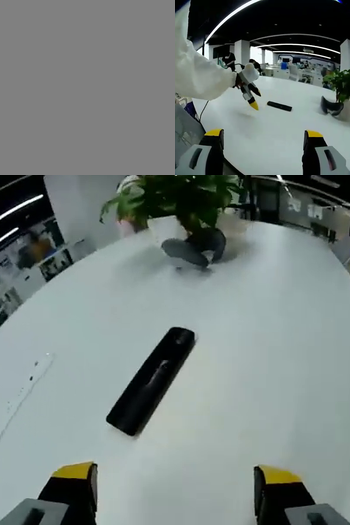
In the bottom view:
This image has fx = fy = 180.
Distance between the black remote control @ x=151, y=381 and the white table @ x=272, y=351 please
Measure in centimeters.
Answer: approx. 15.9 centimeters
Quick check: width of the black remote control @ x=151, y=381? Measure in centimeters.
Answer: approx. 4.2 centimeters
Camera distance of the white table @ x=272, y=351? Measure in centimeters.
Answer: approx. 21.7 centimeters
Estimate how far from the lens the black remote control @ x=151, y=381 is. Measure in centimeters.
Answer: approx. 20.4 centimeters
